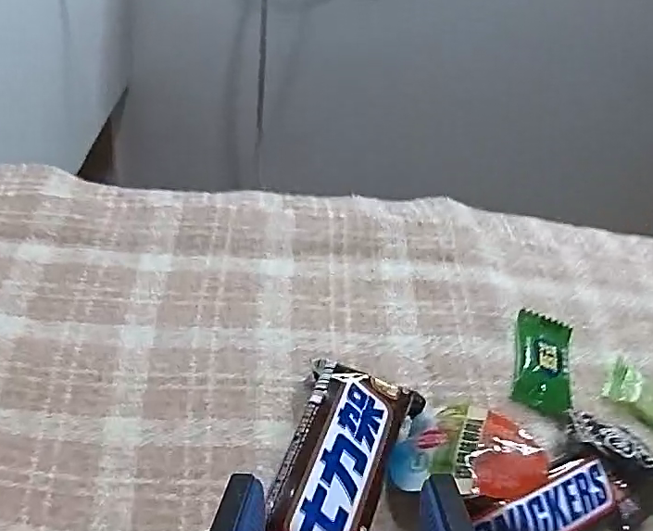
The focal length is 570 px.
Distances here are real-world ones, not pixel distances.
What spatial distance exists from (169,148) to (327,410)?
0.587 m

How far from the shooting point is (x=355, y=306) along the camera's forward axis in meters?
0.215

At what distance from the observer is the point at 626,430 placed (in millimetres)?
176

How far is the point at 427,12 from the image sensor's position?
0.579 metres

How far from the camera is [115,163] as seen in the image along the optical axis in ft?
2.241

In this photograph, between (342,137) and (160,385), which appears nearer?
(160,385)

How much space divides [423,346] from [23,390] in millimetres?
141

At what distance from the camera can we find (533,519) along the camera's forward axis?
5.53 inches

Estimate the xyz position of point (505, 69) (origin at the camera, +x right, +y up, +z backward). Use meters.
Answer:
(0.205, 0.235, -0.621)

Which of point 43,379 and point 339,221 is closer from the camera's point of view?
point 43,379

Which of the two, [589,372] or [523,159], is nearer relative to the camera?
[589,372]

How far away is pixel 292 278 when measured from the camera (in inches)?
8.68

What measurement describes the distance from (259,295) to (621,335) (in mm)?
159

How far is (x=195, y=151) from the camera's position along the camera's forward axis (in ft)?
2.238

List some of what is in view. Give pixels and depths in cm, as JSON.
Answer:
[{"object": "orange wrapper", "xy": [507, 461], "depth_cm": 15.2}, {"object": "pink plaid cloth", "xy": [30, 331], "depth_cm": 18.0}]

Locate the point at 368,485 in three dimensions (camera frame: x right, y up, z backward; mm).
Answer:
(11, -58, -143)

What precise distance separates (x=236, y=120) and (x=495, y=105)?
0.307 m

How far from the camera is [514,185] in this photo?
72.6 centimetres
